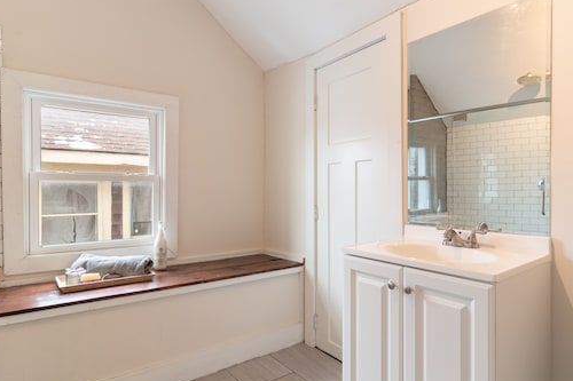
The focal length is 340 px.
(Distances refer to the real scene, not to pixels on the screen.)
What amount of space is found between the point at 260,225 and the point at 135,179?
3.45 feet

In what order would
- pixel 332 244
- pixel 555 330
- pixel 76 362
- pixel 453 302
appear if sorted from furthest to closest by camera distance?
1. pixel 332 244
2. pixel 76 362
3. pixel 555 330
4. pixel 453 302

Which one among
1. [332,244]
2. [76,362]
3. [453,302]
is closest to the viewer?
[453,302]

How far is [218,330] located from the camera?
7.02 ft

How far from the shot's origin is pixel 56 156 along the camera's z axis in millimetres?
2158

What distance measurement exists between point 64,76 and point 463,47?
2219 millimetres

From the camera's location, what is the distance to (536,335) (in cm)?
125

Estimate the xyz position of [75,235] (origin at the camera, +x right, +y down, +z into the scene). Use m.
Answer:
(-1.33, 0.29, 2.20)

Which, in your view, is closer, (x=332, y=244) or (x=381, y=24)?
(x=381, y=24)

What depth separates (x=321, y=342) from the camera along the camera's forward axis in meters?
2.38

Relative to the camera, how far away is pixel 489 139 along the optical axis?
1.55m

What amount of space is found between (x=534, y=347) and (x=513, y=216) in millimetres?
528

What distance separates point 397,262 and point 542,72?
991mm

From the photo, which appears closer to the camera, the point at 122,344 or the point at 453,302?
the point at 453,302

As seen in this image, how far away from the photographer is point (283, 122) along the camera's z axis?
9.01 feet

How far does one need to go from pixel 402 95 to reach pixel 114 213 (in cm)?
197

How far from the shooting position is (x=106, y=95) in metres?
2.22

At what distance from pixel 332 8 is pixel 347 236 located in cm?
140

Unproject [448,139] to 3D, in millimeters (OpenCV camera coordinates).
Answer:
(819, -258, 1706)

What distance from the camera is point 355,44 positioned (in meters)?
2.11

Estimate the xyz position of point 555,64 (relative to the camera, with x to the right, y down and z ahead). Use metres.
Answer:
(1.08, -0.51, 1.36)

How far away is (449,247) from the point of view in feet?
5.17
